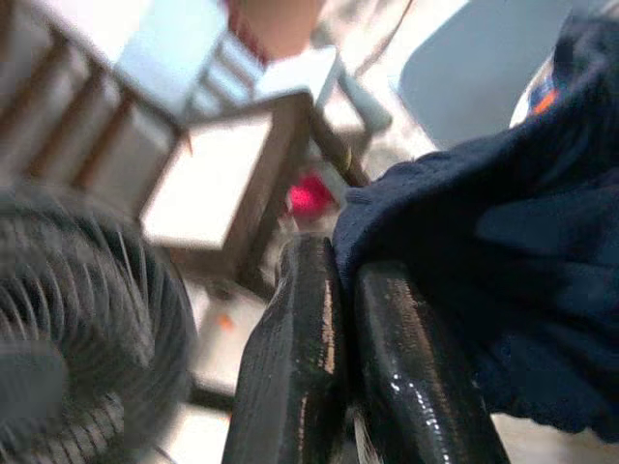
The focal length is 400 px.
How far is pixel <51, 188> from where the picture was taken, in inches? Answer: About 31.5 in.
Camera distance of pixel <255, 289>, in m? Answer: Roughly 0.646 m from the viewpoint.
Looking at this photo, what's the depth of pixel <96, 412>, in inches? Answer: 12.3 in or so.
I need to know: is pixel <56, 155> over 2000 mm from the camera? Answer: Nope.
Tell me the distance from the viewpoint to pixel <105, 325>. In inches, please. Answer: Its depth is about 12.3 in.
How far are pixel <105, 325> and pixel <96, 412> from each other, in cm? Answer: Straight line: 7.1 cm.
